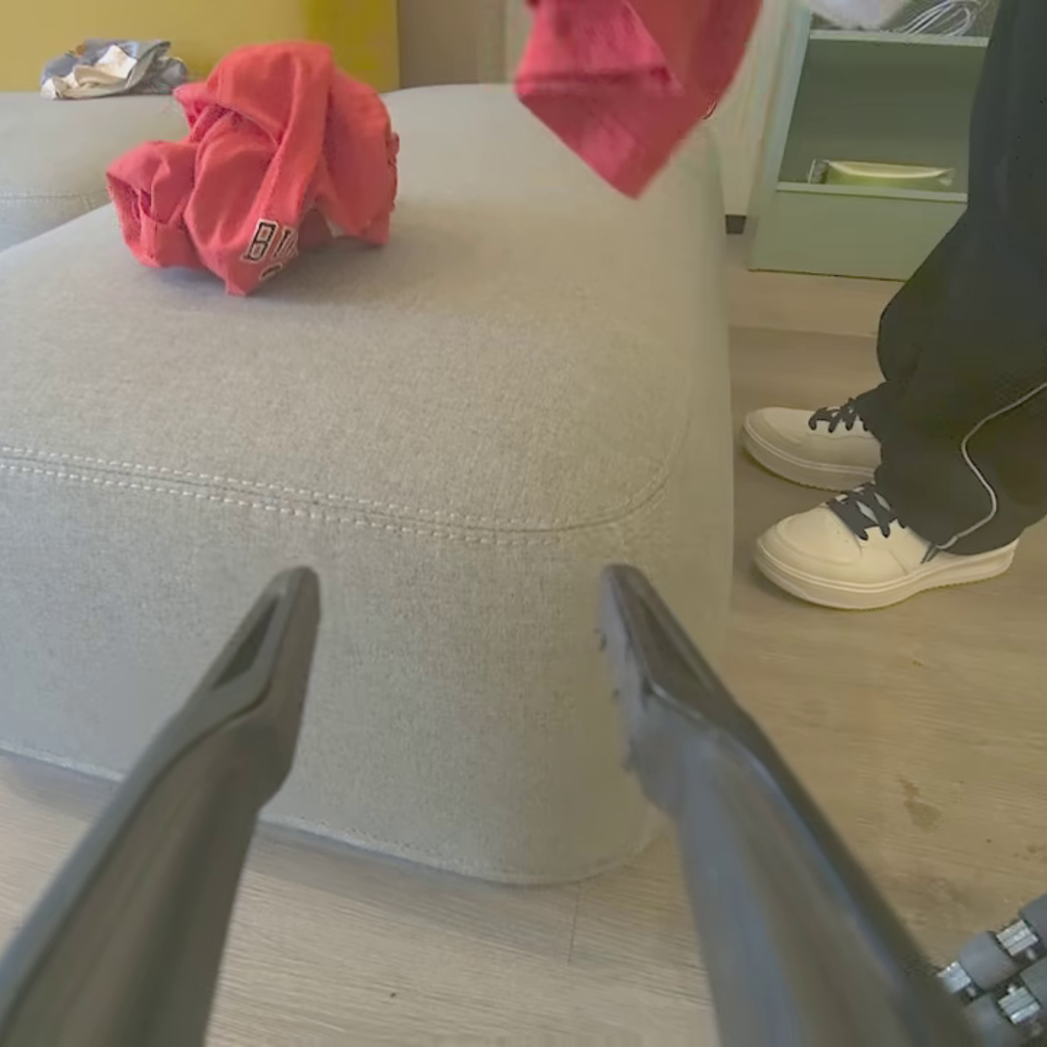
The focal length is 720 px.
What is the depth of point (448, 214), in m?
0.491
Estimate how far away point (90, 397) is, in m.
0.340
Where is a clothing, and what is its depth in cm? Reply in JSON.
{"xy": [274, 179], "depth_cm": 34.2}
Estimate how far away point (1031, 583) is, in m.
0.740
